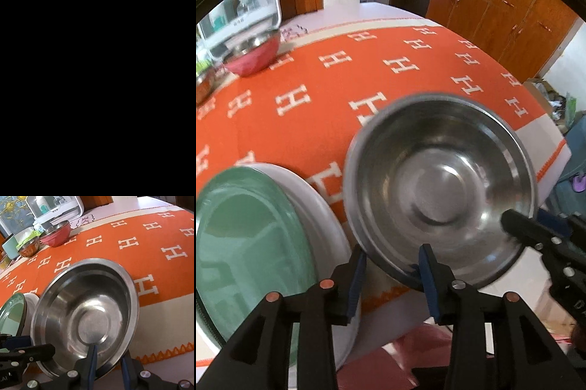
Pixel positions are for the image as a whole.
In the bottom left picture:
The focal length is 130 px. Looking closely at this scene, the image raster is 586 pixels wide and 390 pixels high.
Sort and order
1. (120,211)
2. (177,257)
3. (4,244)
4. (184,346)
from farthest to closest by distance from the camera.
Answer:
(4,244) > (120,211) > (177,257) > (184,346)

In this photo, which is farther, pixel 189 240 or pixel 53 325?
pixel 189 240

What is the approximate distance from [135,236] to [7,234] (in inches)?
37.14

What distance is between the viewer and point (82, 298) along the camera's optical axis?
0.644 ft

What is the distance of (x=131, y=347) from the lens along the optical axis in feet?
0.492

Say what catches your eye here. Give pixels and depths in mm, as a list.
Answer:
- red bowl (56, 234): 395 mm
- orange patterned tablecloth (183, 251): 222 mm
- white appliance (55, 205): 594 mm
- smaller steel bowl (29, 248): 468 mm

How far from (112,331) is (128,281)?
6.5 centimetres

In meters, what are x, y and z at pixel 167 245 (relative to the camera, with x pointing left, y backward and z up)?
(-0.149, -0.249, 0.109)

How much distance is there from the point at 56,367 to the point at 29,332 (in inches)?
3.83

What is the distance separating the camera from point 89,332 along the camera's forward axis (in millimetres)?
173

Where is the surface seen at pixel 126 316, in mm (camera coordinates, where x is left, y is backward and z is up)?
(-33, -145, -26)

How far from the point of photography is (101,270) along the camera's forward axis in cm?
16.6

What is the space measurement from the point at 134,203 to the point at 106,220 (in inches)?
9.77

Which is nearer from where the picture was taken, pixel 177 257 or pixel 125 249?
pixel 177 257

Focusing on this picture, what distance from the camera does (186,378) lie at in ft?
0.331

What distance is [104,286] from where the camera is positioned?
176 millimetres

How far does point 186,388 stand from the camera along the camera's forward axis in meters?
0.048

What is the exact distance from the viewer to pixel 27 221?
2.461 feet
